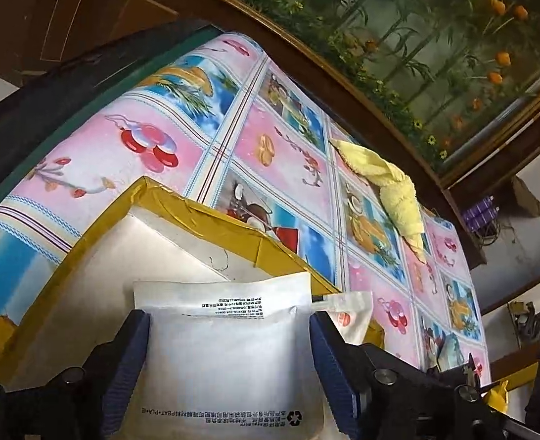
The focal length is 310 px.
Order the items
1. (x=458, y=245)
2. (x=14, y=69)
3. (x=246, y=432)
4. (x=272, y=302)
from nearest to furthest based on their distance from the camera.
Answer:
(x=246, y=432)
(x=272, y=302)
(x=458, y=245)
(x=14, y=69)

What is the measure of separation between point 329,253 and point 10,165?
0.265 meters

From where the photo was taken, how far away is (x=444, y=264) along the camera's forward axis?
558 millimetres

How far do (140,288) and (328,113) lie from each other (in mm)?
527

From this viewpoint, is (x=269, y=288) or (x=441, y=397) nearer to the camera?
(x=441, y=397)

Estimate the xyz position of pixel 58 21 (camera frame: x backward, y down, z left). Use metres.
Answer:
(-0.837, -0.859, 0.826)

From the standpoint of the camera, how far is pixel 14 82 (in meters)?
0.915

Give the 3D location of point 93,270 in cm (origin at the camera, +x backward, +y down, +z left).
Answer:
(-12.9, 2.4, 8.6)

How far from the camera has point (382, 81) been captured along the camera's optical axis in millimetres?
1188

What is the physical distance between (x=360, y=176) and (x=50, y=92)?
0.434 m

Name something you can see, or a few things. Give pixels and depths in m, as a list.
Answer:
- foam box (183,261): 0.168 m
- white pouch (228,365): 0.107 m

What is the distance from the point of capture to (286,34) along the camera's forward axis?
1015 millimetres

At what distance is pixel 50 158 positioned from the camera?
145mm

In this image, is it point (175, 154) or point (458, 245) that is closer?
point (175, 154)

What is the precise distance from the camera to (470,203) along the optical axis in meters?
1.448

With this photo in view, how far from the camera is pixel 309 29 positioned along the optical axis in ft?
3.490

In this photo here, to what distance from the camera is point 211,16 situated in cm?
96.0

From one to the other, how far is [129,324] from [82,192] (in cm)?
9.2
